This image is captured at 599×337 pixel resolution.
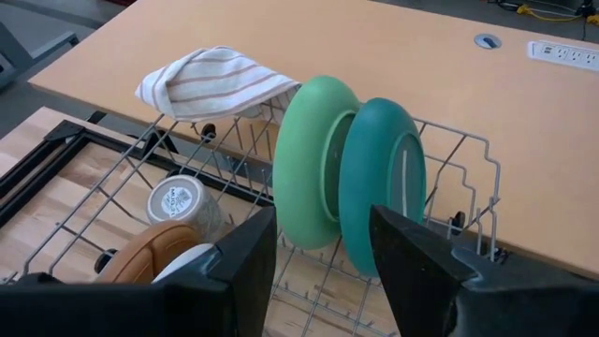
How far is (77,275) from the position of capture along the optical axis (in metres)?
0.511

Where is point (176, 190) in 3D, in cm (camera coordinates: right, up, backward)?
(-18.4, -3.3, -44.9)

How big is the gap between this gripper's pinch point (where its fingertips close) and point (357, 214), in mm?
241

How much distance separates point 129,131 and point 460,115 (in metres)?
0.769

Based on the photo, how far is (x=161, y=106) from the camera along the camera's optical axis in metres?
0.490

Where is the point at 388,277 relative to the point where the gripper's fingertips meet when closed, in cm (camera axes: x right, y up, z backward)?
(1.6, -1.5, 1.7)

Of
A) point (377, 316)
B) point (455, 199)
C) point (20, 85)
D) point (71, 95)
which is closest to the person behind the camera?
point (377, 316)

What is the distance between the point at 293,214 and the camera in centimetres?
36.8

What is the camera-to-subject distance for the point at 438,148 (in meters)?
0.647

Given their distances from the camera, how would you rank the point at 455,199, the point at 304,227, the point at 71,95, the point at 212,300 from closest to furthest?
1. the point at 212,300
2. the point at 304,227
3. the point at 455,199
4. the point at 71,95

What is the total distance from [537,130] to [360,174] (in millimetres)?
583

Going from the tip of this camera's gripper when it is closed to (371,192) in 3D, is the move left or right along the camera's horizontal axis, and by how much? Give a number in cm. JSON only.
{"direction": "right", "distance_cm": 6.8}

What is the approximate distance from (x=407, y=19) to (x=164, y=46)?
2.358 ft

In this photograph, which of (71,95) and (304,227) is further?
(71,95)

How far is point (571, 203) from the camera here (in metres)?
0.580

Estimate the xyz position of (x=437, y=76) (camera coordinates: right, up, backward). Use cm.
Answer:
(35.0, 23.6, -78.0)

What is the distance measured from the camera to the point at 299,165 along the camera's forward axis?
0.357 meters

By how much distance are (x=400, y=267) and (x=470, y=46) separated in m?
0.969

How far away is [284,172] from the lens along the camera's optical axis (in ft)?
1.157

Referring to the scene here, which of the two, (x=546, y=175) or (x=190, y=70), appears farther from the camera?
(x=546, y=175)

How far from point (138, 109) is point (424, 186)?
25.42 inches

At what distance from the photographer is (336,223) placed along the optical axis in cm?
39.3

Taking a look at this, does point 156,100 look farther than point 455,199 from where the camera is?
No

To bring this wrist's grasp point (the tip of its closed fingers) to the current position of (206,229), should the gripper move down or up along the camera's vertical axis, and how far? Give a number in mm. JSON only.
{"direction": "down", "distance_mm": 73}

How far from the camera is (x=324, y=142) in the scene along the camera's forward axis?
36.8 cm

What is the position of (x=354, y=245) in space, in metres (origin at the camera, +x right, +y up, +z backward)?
(0.061, -0.089, -0.351)

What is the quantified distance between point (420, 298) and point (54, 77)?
1015 millimetres
